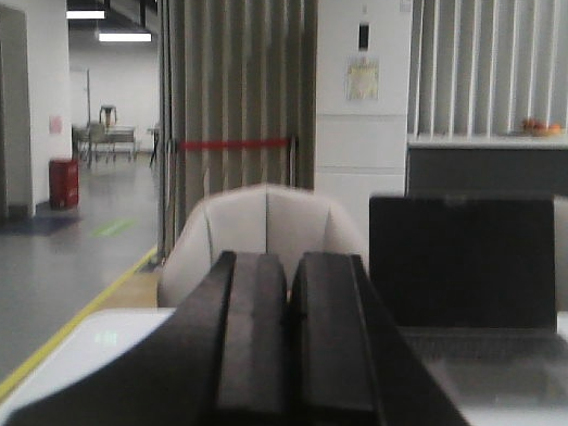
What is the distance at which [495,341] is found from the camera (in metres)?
0.832

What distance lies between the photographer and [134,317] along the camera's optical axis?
3.043 feet

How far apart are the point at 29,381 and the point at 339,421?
0.724 m

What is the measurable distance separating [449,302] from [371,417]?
2.815 feet

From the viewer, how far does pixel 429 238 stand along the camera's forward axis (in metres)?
0.876

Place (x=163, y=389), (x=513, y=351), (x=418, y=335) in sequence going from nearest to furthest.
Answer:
(x=163, y=389), (x=513, y=351), (x=418, y=335)

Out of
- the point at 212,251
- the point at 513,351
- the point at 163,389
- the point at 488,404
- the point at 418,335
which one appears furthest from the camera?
the point at 212,251

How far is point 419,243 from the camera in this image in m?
0.877

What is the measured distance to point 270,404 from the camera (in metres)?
0.073

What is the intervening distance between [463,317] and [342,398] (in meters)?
0.868

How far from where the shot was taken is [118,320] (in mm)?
916

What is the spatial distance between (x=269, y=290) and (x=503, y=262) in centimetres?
85.6

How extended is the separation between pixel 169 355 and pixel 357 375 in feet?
0.088

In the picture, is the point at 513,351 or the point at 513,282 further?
the point at 513,282

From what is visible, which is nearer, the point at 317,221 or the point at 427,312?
the point at 427,312

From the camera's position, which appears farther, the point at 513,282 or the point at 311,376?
the point at 513,282

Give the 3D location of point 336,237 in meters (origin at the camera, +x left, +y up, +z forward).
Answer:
(-0.119, -0.055, 1.218)

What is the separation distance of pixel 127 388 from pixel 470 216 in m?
0.866

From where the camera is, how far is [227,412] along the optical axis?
0.240 feet

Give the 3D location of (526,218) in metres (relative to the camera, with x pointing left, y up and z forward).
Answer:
(-0.395, -0.009, 0.872)

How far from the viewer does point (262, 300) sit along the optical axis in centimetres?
9.8

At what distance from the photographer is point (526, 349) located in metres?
0.804

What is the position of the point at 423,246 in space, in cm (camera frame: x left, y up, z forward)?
(-22.7, -5.4, 87.7)
